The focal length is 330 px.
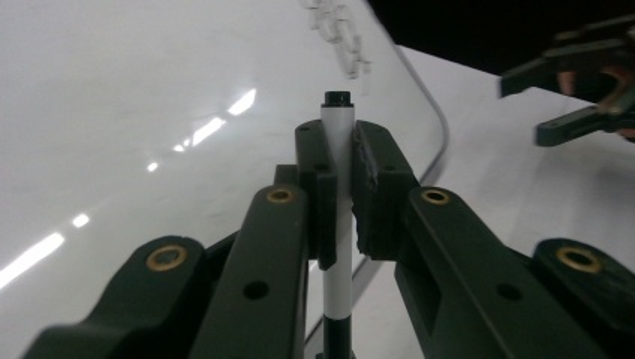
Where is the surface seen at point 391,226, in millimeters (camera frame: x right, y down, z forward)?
(20, 13, 90)

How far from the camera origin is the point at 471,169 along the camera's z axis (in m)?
0.35

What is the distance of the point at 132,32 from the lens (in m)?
0.19

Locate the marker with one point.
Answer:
(337, 121)

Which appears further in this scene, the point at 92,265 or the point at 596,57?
the point at 596,57

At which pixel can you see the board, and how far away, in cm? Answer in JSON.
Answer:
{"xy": [152, 90], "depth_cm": 19.1}

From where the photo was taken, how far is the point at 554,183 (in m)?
0.34

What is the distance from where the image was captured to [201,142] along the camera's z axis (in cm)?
20.0

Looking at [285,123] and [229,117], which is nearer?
[229,117]

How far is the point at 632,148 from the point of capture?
1.224 ft

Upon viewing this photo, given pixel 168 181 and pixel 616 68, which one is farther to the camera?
pixel 616 68

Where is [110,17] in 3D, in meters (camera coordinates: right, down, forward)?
(-0.121, -0.095, 0.188)

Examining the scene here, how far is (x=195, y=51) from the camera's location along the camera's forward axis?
0.21 meters

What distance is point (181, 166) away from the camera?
7.54 inches

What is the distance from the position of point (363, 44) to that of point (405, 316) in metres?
0.24

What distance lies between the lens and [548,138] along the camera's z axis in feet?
0.81

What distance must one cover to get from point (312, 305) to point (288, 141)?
0.12 metres

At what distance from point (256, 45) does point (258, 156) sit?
84mm

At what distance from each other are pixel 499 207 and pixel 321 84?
21.1cm
